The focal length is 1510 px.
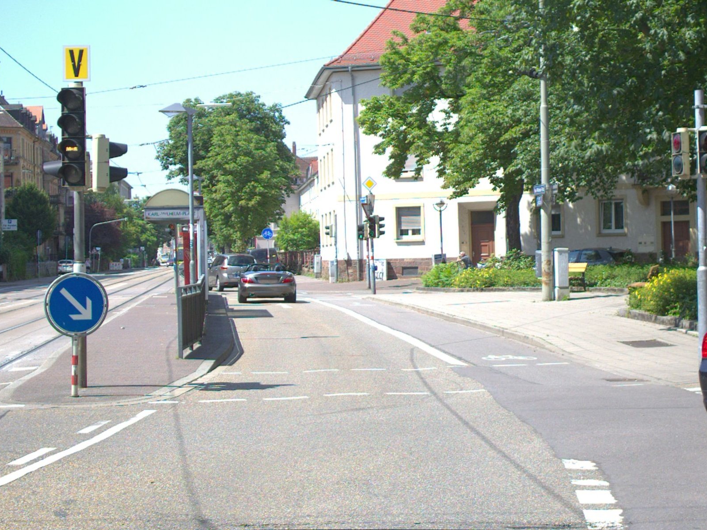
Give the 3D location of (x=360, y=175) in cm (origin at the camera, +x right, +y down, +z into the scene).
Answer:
(32, -425, 7222)

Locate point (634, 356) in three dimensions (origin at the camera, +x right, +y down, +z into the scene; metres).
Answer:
(4.15, 1.34, 22.36)

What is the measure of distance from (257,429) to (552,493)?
4.16 m

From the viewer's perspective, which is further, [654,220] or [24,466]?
[654,220]

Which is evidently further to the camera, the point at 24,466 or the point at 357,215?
the point at 357,215

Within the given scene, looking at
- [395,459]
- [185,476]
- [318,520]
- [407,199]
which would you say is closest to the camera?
[318,520]

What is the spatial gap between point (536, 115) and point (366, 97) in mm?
27227

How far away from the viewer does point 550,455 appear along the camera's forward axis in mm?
11441

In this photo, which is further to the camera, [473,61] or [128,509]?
[473,61]

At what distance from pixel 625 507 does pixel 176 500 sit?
2759 millimetres

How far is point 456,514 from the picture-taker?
8.95 metres

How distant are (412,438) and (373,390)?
4.50m

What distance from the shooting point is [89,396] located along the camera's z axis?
15718 millimetres

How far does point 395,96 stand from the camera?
71732 mm

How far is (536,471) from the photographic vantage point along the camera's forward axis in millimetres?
10647

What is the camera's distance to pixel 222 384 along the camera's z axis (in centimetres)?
1791

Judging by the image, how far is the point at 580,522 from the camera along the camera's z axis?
8.62m

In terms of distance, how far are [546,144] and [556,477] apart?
3433cm

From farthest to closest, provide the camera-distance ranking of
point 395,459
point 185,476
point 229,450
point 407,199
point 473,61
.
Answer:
point 407,199 > point 473,61 > point 229,450 > point 395,459 > point 185,476

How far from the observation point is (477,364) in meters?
21.6

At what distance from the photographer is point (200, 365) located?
66.2 ft

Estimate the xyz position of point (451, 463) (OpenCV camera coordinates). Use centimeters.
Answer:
(72, 143, 1100)

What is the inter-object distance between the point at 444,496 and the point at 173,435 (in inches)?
160
